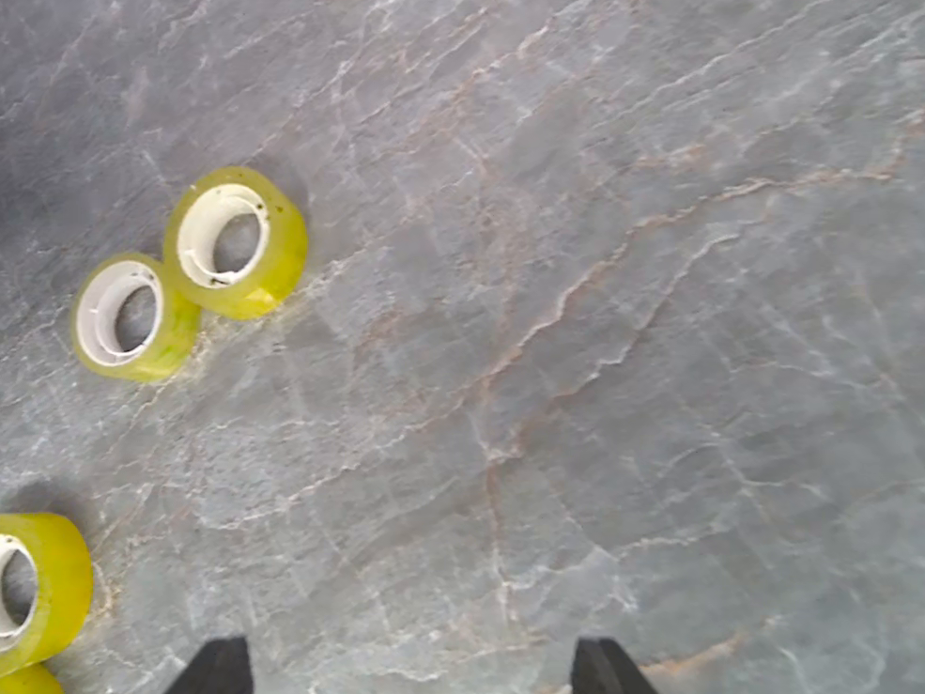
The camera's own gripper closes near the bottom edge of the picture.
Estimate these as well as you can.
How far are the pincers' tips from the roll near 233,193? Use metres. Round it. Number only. 0.17
